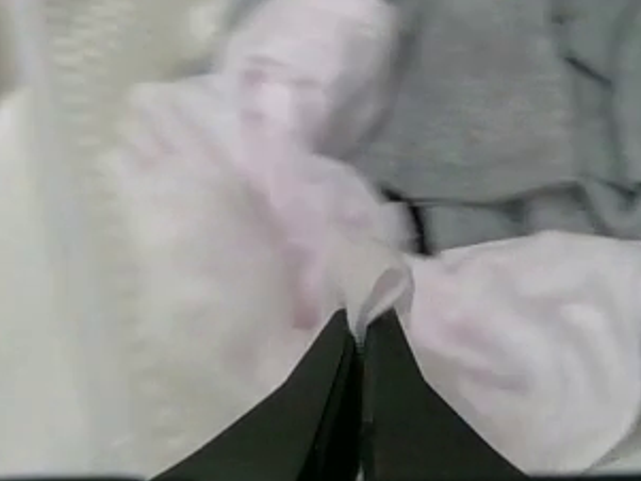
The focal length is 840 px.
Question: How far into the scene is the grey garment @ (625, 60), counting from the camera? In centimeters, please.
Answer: 24.6 cm

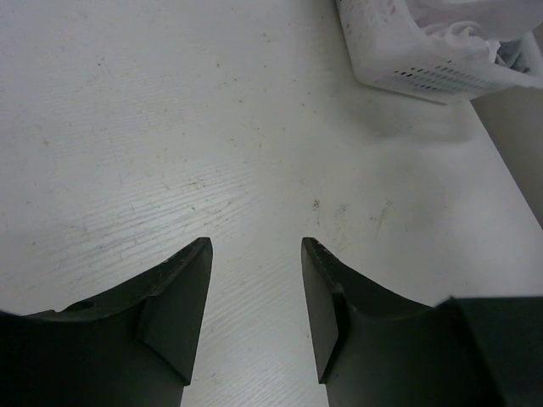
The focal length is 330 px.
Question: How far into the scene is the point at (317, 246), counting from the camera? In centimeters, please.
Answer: 12.7 cm

